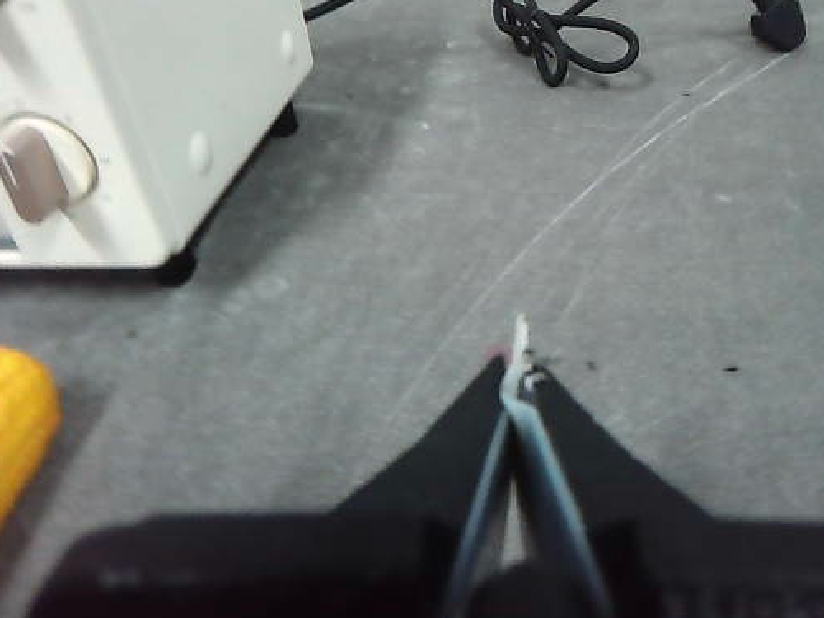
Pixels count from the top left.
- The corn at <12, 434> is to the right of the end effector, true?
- No.
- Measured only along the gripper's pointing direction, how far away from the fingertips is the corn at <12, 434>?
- Around 0.086 m.
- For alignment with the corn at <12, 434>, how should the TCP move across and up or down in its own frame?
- Left 0.163 m and down 0.076 m.
